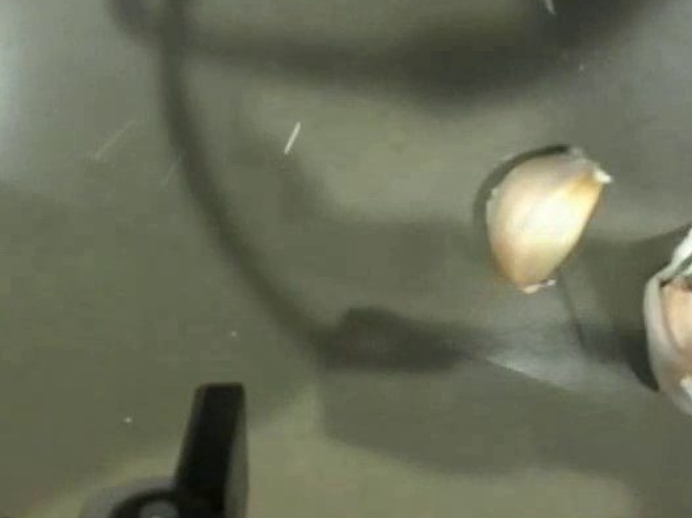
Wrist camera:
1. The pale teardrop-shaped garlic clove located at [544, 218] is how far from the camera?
About 19.6 centimeters.
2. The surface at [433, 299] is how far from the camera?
About 21.3 centimeters.
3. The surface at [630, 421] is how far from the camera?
About 22.2 centimeters.
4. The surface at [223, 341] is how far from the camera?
About 21.9 centimeters.
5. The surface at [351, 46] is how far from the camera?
About 19.4 centimeters.
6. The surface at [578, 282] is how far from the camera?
About 21.0 centimeters.
